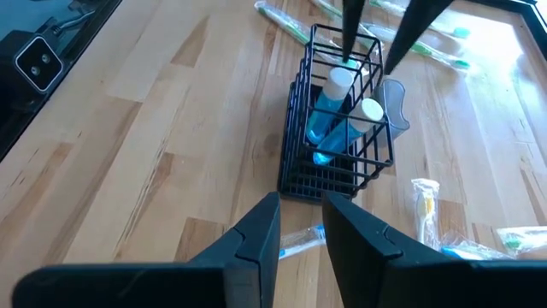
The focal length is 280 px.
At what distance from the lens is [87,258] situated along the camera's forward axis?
0.23m

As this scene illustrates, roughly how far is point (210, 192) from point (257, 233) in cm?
22.2

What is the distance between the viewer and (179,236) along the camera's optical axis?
0.838ft

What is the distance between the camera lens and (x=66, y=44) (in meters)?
0.34

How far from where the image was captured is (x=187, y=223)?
26.3 centimetres

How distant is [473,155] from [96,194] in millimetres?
448

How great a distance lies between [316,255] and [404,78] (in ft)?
0.99

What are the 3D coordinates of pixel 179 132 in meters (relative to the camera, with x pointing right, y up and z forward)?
(-0.112, 0.024, 0.308)

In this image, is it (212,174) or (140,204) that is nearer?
(140,204)

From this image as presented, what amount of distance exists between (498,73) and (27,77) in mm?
656

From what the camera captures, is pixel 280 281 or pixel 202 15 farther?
pixel 202 15

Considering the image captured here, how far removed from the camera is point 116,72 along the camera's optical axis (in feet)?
1.10

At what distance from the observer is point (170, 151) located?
0.29 metres

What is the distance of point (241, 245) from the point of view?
6.3 cm

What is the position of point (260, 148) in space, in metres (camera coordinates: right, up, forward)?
(-0.021, 0.006, 0.316)

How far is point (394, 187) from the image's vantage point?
1.051 feet

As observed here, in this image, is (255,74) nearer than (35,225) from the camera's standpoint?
No

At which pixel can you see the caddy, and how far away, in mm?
(341, 128), 248 mm
